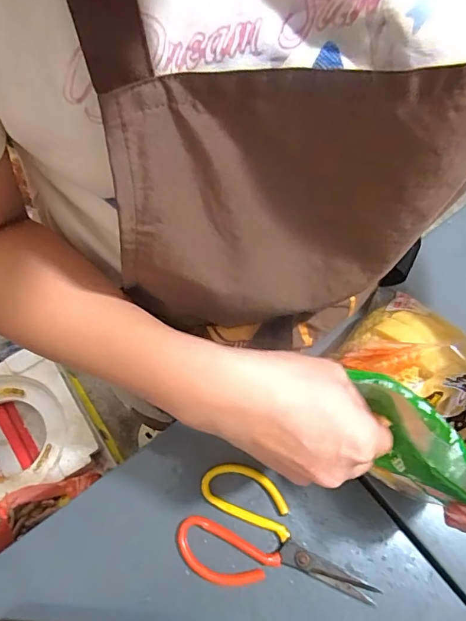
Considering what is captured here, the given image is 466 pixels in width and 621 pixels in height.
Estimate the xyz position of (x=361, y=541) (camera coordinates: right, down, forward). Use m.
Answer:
(0.117, 0.213, 0.402)

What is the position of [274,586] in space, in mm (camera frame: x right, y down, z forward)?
(37, 248, 381)

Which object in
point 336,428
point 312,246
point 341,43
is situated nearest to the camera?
point 341,43

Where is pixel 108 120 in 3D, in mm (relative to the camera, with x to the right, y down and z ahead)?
(-53, -77, 197)

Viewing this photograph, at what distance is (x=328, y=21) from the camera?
8.10 inches

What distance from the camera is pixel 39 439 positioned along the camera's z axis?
997mm

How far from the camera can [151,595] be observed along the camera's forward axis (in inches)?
14.82

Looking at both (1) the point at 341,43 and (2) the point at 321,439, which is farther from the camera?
(2) the point at 321,439

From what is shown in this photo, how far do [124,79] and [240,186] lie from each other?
70mm

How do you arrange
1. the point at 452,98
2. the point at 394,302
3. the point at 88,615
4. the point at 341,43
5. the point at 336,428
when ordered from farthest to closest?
the point at 394,302 → the point at 88,615 → the point at 336,428 → the point at 341,43 → the point at 452,98

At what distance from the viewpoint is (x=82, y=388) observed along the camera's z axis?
125.9cm

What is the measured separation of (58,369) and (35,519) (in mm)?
323

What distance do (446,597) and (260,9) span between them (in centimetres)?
44.5

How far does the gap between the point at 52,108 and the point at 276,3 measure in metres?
0.100

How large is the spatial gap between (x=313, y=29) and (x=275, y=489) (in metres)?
0.347

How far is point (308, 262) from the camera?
27.8cm

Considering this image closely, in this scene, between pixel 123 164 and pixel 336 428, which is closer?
pixel 123 164

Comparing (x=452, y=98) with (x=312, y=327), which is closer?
(x=452, y=98)

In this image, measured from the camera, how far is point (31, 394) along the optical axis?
99.9cm

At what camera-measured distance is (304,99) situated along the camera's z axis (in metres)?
0.197

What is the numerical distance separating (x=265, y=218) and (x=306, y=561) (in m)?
0.307

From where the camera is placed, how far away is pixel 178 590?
0.380 metres

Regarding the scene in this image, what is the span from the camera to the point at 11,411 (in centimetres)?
100.3
